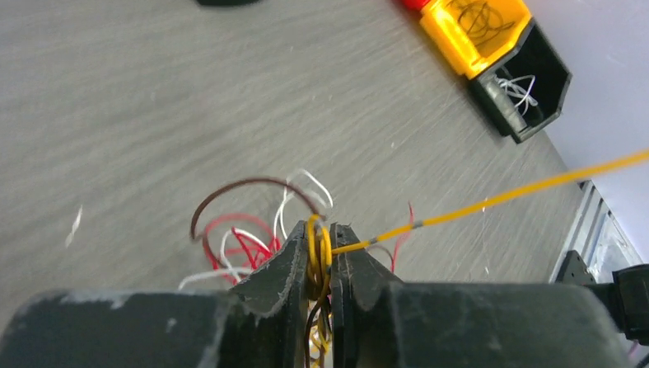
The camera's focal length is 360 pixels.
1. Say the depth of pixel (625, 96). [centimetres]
58.9 cm
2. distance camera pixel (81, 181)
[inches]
9.5 in
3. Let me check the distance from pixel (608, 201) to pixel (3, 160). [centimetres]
89.1 cm
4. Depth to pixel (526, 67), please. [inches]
23.6 in
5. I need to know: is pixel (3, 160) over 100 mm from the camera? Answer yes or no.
yes
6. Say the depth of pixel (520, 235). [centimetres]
49.6 cm
